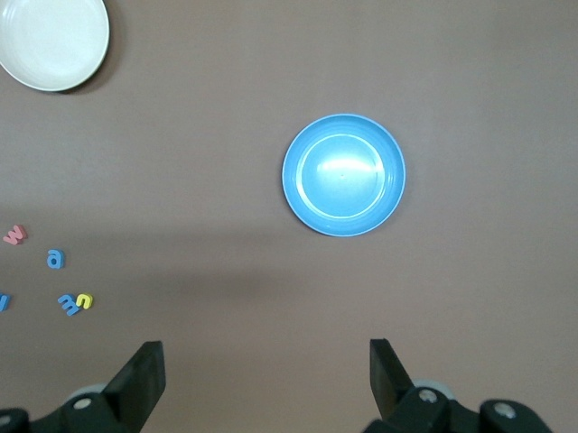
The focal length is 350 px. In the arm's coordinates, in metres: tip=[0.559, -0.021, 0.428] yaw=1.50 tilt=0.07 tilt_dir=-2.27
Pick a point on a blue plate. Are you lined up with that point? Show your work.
Blue plate: pixel (343, 176)
Where the gripper would land: (296, 233)
Gap right in the image ≈ 0.080 m
Gap up in the image ≈ 0.095 m
Image right, in the arm's axes = (cos(yaw), sin(yaw)) = (cos(1.50), sin(1.50)) = (0.071, 0.997)
Image up, in the arm's axes = (-sin(yaw), cos(yaw)) = (-0.997, 0.071)
Move = gap right × image right + gap up × image up = 0.080 × (0.071, 0.997) + 0.095 × (-0.997, 0.071) = (-0.089, 0.087) m
Goal = tip + move = (0.559, -0.021) + (-0.089, 0.087) = (0.470, 0.066) m
Length of the move = √((-0.089)² + 0.087²) = 0.124 m
Lined up (within 0.02 m)? 0.124 ≥ 0.02, so no
